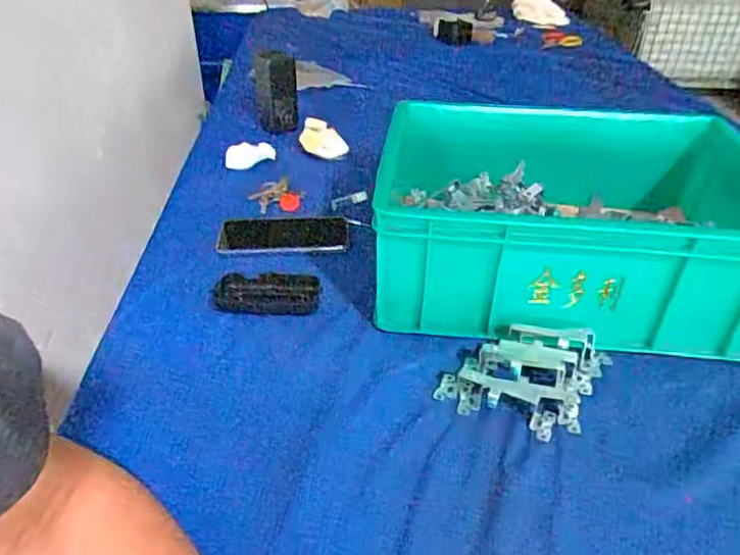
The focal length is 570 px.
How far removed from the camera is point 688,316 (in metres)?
0.542

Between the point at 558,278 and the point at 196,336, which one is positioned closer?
the point at 558,278

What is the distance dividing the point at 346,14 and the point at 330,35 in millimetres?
76

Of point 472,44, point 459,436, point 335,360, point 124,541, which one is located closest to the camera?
point 124,541

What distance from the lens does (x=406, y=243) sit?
52.7cm

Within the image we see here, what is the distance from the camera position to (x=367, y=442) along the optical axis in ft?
1.700

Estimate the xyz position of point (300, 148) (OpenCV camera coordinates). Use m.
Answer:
(-0.116, -0.216, 0.954)

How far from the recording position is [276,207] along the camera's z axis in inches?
31.51

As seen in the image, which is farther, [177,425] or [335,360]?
[335,360]

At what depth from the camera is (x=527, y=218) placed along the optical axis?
49.0 centimetres

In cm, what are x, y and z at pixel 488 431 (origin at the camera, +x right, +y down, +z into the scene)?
(10.3, 13.4, 49.7)

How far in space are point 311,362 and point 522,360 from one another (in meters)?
0.205

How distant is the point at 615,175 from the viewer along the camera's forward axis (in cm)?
74.9

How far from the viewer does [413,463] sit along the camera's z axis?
50.0 centimetres

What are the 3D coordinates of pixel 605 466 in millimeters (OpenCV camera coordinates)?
(195, 157, 472)

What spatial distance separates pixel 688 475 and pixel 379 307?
308mm

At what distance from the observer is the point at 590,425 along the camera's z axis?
1.649 ft

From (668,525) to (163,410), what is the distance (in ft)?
1.425

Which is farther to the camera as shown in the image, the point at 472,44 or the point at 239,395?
the point at 472,44

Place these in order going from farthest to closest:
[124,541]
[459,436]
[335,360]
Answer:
1. [335,360]
2. [459,436]
3. [124,541]

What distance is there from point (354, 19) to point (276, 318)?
48.95 inches

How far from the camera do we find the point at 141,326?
0.586 metres

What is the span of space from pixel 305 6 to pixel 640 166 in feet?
4.818
